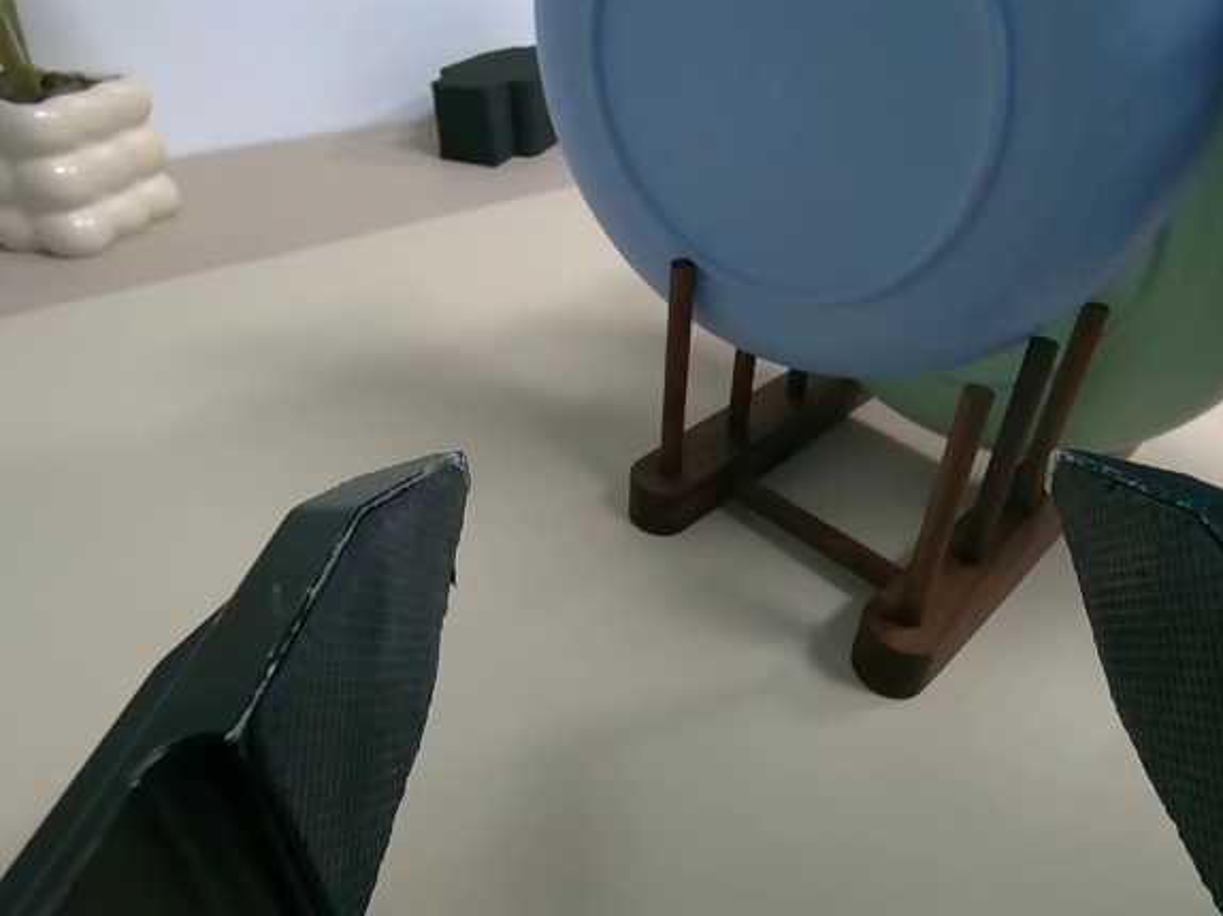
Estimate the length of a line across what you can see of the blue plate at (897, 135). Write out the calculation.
Actual span ≈ 17.1 cm
Edges: (561, 135), (1209, 135)
Span in the image = 1209 - 561 = 648 px
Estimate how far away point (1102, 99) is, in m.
0.171
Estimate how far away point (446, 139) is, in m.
0.607
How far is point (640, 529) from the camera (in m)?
0.291
